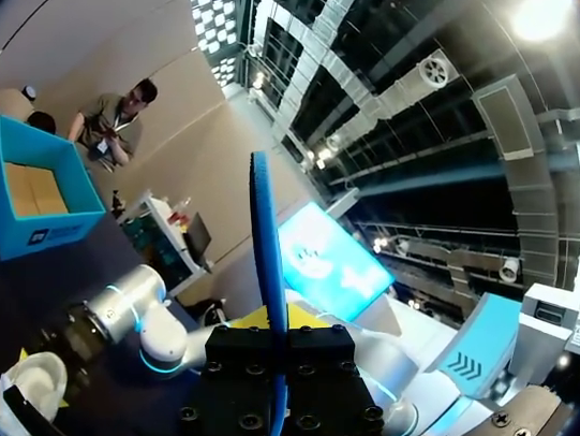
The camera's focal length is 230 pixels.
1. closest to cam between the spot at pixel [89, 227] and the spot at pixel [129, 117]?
spot at pixel [89, 227]
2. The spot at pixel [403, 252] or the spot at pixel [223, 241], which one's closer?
spot at pixel [223, 241]
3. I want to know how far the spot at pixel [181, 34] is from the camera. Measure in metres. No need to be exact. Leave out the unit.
1.4
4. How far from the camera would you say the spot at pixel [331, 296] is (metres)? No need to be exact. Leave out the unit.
1.6
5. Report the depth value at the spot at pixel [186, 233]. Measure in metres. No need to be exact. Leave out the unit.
1.8
